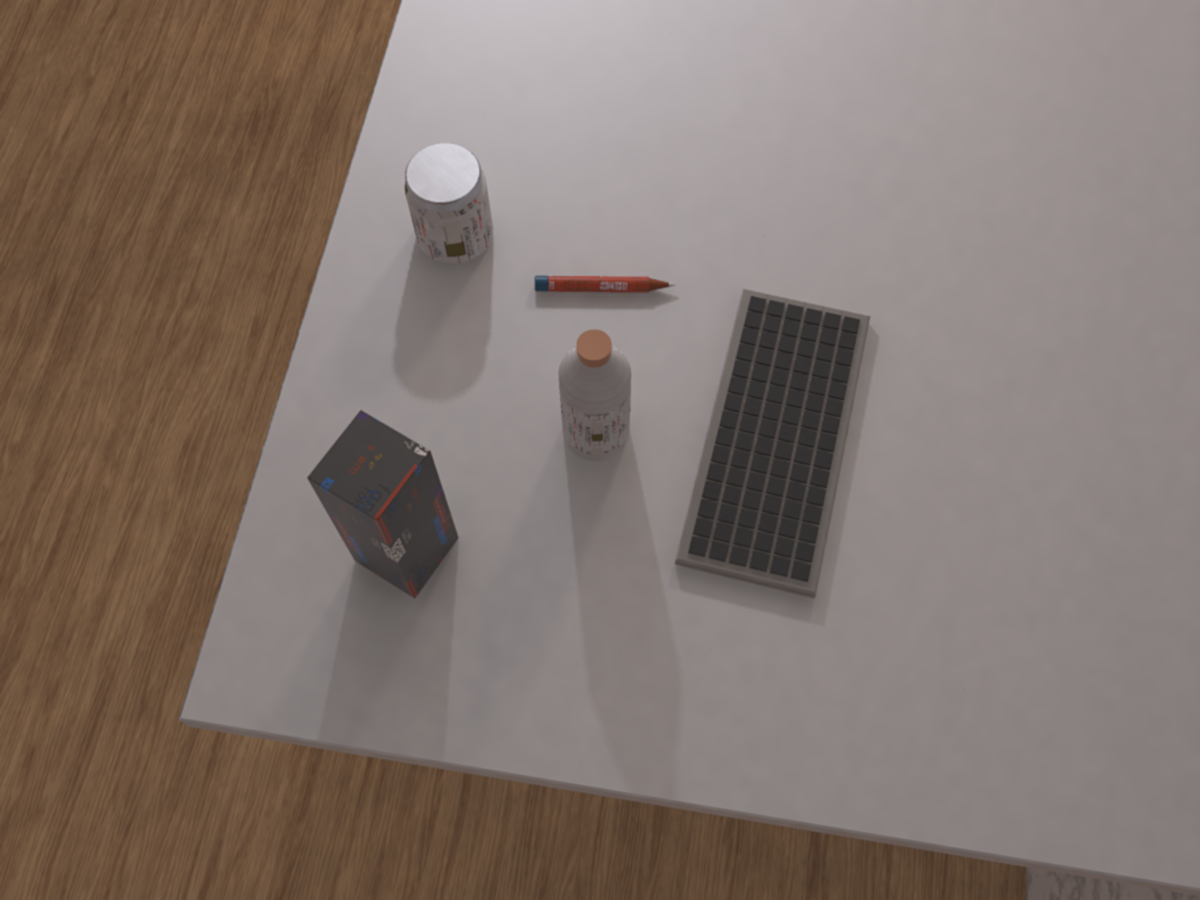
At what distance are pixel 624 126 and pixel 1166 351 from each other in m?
0.608

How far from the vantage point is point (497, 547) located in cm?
111.6

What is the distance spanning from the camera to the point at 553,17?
54.63 inches

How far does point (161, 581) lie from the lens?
1.994m

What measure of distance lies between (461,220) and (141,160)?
1.446 m

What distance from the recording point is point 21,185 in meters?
2.334

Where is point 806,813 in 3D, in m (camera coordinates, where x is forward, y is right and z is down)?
(1.014, 0.174, 0.307)

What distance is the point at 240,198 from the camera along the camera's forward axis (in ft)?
7.603

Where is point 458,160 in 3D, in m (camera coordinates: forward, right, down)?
(1.174, -0.138, -0.283)

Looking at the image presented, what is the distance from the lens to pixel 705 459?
1.137 metres

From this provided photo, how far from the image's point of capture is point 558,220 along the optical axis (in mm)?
1269

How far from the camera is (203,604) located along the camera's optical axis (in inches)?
77.81

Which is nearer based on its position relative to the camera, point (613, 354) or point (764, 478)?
point (613, 354)

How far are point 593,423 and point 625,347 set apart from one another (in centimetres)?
15.3

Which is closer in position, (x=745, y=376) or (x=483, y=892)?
(x=745, y=376)

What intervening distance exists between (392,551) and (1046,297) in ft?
2.333

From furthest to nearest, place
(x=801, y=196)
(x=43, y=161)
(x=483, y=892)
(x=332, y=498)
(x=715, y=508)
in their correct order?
(x=43, y=161)
(x=483, y=892)
(x=801, y=196)
(x=715, y=508)
(x=332, y=498)
